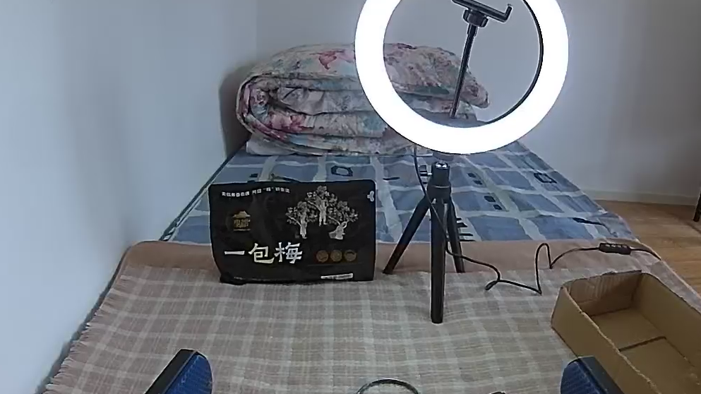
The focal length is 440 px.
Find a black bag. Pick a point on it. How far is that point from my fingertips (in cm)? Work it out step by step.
Where the fingertips would meet: pixel (381, 347), depth ≈ 13.1 cm
Black bag: pixel (272, 230), depth ≈ 59.3 cm
Forward = object depth - fingertip depth = 59.3 - 13.1 = 46.2 cm
Right of the fingertips ≈ -15.2 cm
Down from the fingertips ≈ -4.0 cm
Total distance = sqrt(forward^2 + right^2 + down^2) = sqrt(46.2^2 + (-15.2)^2 + (-4.0)^2) = 48.8 cm
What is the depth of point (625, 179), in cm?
191.8
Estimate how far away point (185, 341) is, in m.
0.48
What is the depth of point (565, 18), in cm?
157.0
